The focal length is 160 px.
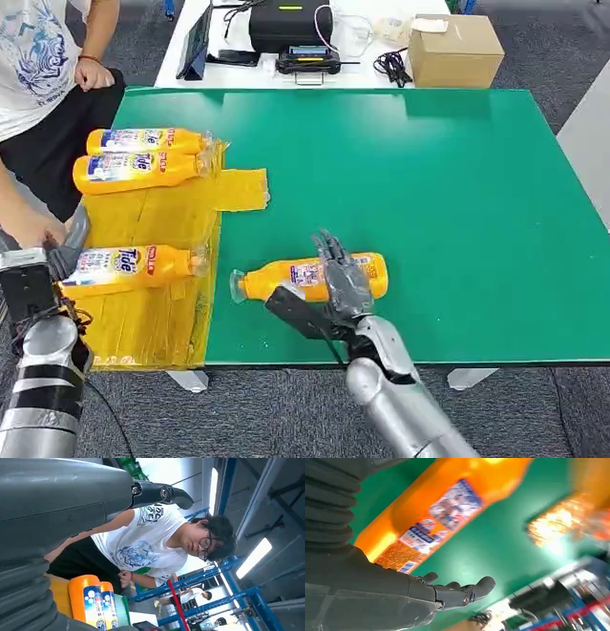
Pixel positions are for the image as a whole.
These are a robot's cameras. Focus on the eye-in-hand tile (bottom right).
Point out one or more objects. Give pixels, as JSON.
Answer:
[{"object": "orange bottle", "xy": [441, 512]}]

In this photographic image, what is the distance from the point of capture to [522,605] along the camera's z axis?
0.690 metres

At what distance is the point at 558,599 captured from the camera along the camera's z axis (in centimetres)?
69.2
